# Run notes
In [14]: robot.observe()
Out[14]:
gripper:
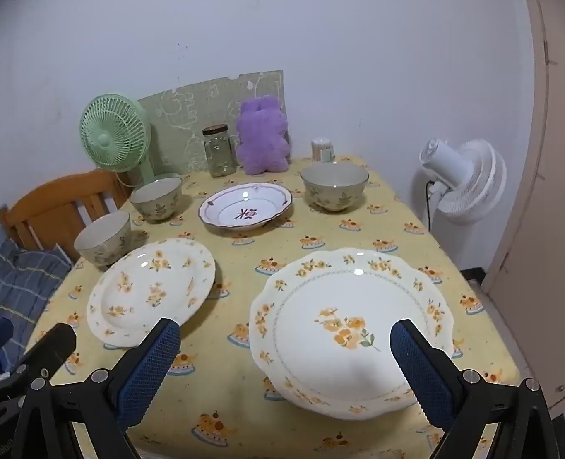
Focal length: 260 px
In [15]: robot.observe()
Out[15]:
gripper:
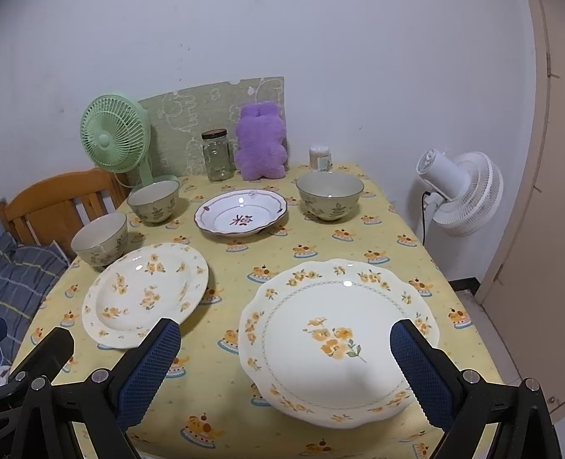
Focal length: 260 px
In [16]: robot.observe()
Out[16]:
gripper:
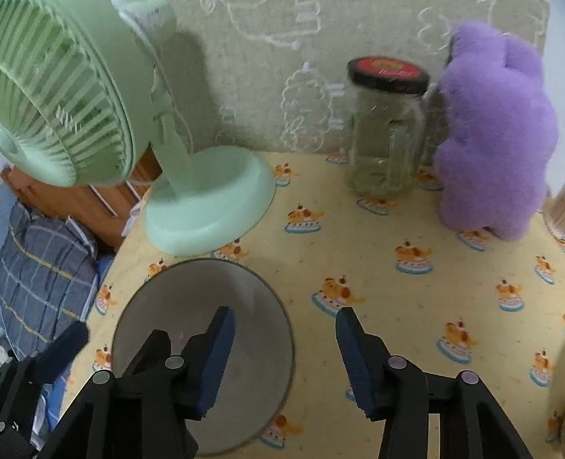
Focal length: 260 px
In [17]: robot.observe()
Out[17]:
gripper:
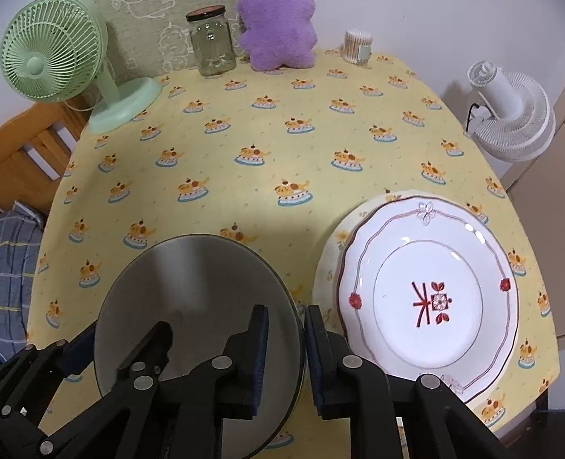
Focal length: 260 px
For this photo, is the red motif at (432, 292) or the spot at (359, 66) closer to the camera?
The red motif at (432, 292)
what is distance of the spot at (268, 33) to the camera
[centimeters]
34.8 cm
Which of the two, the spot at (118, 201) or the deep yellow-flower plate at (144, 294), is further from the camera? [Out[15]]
The spot at (118, 201)
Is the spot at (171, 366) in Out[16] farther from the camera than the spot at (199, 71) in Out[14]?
No
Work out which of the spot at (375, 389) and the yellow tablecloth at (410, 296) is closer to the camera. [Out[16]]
The spot at (375, 389)
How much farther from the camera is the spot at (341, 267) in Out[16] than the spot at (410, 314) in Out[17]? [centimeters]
4.0 cm
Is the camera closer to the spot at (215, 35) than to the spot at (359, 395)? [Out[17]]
No
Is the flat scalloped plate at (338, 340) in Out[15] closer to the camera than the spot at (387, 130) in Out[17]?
Yes
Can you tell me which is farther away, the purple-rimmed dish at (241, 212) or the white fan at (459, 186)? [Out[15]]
The white fan
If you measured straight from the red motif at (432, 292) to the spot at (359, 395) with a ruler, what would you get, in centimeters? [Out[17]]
16.7 cm
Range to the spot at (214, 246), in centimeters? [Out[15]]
43.4 cm
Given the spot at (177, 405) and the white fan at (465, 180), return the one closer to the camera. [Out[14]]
The spot at (177, 405)
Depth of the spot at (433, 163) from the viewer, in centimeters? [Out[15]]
59.4 cm
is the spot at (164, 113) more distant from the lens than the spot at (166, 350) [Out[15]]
Yes
